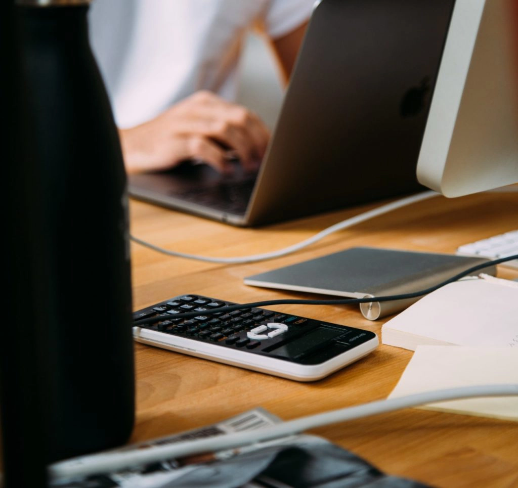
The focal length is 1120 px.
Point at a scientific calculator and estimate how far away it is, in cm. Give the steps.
Location: (253, 338)
Edges: (133, 317), (371, 351)
Size in the image = sqrt((371 - 133)**2 + (351 - 317)**2) = 240 px
True size ~ 14.0 cm
Distance = focal length * true size / size in the image = 1120 * 14.0 / 240 = 65.3 cm
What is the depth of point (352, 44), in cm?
84.7
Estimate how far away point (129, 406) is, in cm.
56.9
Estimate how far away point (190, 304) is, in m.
0.696
